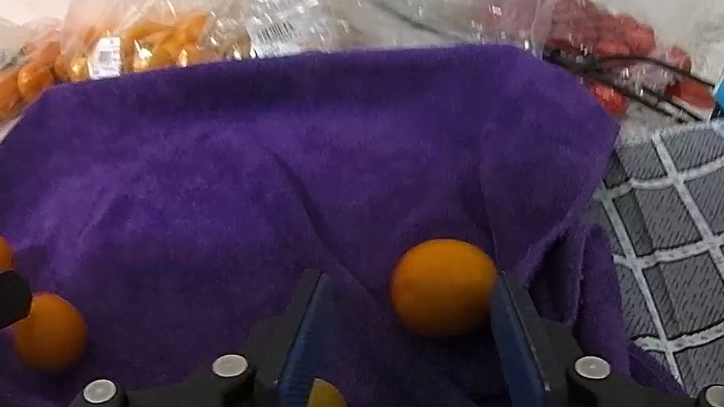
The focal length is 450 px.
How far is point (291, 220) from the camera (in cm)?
18.5
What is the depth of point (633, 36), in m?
0.253
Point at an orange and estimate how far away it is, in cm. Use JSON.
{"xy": [440, 284], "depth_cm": 12.9}
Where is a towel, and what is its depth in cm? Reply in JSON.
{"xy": [174, 202], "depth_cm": 20.1}
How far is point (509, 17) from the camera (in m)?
0.232
